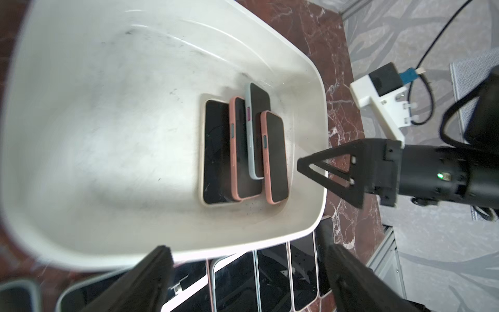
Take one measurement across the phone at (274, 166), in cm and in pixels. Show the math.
Real size ~ 14.8 cm
Edge pixels: (271, 112), (277, 202)
Apparent size = sqrt((277 - 271)**2 + (202 - 112)**2) = 90 px
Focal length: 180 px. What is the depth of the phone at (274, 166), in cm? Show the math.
Distance from the camera = focal length * real size / apparent size = 180 * 14.8 / 90 = 29.6 cm
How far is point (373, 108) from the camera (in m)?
0.21
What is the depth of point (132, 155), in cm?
21.2
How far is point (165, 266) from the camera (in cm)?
9.0
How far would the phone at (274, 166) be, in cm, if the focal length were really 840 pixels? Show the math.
Distance from the camera = focal length * real size / apparent size = 840 * 14.8 / 90 = 138.1 cm
